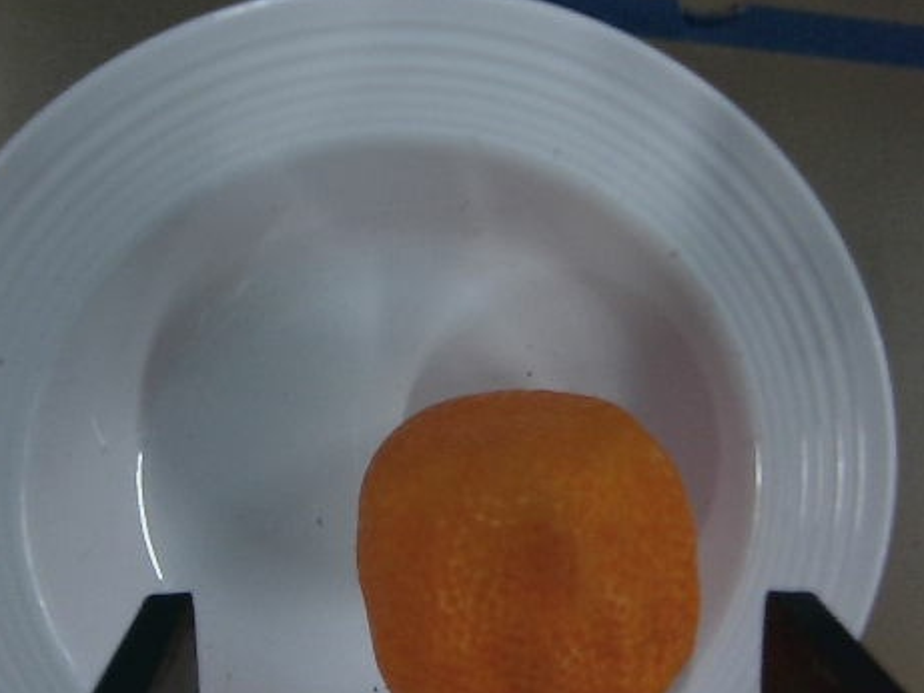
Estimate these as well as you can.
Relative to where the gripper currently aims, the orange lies 0.014 meters to the right and 0.006 meters up.
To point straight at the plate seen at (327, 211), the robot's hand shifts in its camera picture up.
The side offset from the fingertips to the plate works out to 0.029 meters to the left.
